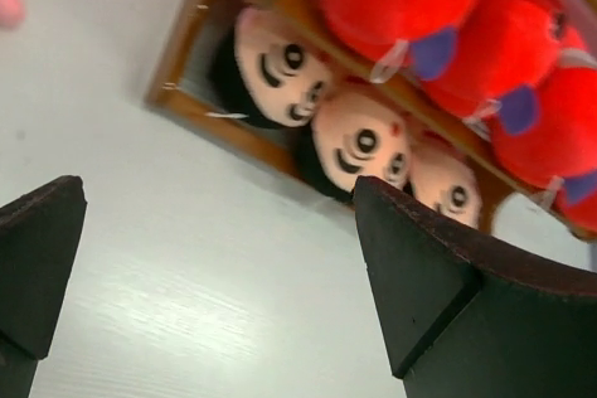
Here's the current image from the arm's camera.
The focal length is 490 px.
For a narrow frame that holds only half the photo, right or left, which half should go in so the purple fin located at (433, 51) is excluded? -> left
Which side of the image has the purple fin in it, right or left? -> right
